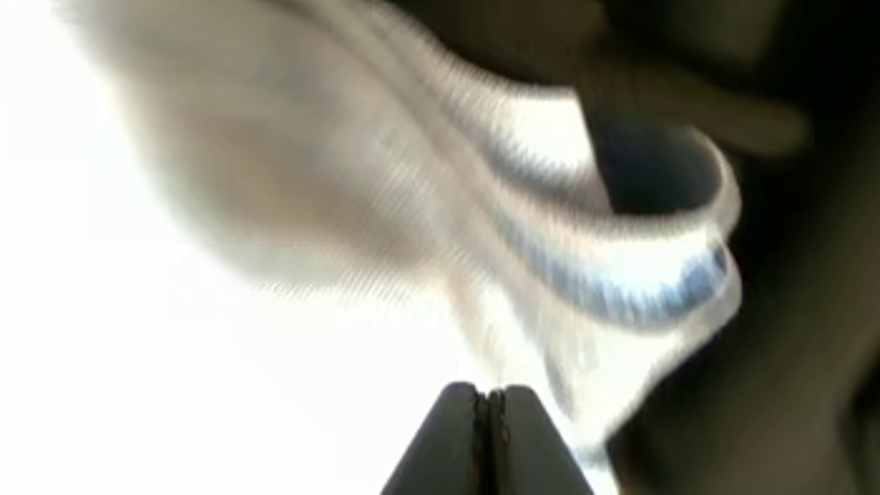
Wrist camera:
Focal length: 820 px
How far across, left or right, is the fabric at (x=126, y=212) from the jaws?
Left 4.8 centimeters.

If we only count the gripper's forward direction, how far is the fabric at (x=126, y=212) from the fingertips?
2.2 centimeters.

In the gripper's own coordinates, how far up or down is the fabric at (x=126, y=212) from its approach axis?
Up 1.6 centimeters.

